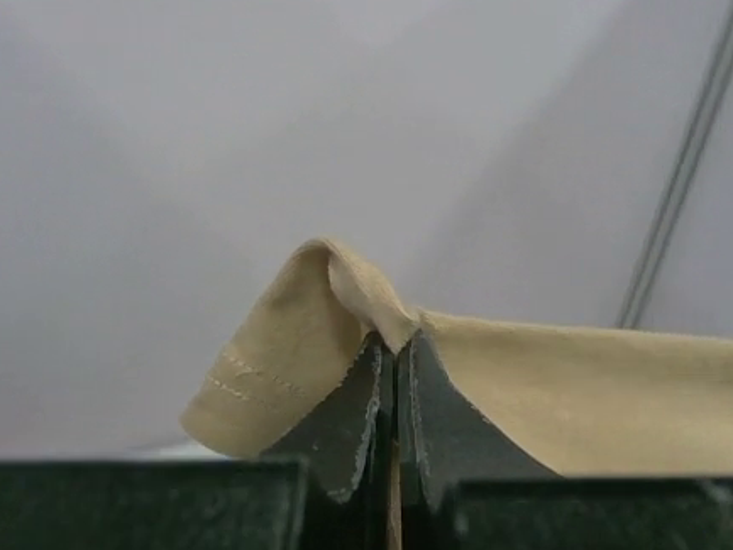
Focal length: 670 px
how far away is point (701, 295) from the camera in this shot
About 101.2 cm.

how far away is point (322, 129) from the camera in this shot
About 75.3 cm.

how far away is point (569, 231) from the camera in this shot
About 99.7 cm.

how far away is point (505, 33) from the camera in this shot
About 78.5 cm.

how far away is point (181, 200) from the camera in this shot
About 72.9 cm.

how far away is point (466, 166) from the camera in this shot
About 86.2 cm.

